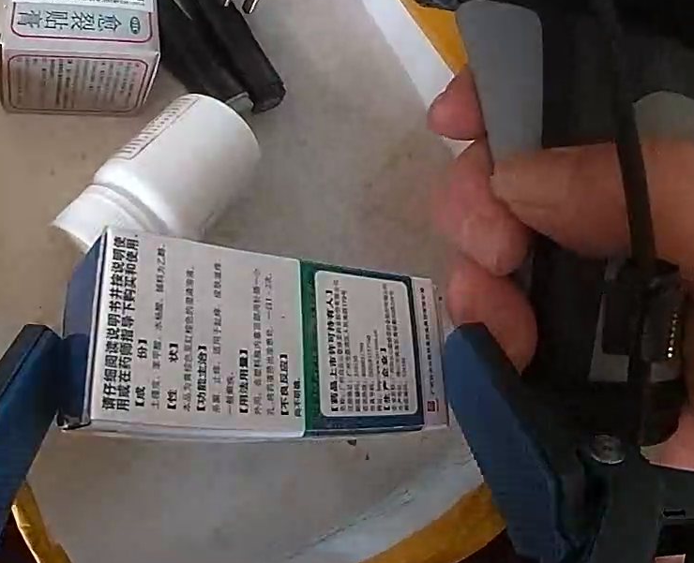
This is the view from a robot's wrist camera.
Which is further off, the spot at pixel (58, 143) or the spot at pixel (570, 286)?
the spot at pixel (58, 143)
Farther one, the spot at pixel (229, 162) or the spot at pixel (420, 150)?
the spot at pixel (420, 150)
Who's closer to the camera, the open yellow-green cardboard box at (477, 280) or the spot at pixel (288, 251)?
no open yellow-green cardboard box visible
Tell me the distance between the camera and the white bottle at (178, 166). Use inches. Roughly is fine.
6 inches
